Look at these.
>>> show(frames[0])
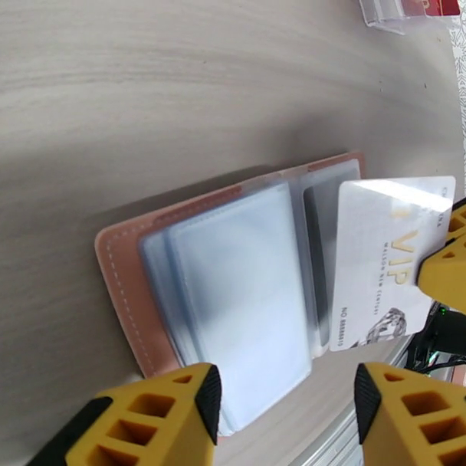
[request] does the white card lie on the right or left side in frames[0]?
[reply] right
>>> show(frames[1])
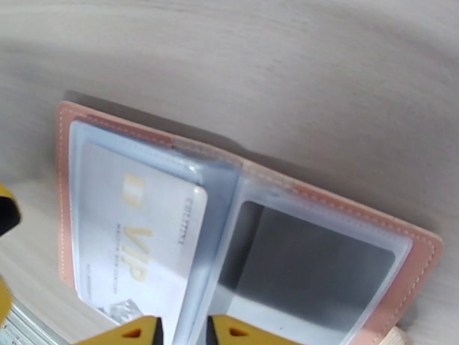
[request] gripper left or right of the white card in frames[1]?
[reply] right
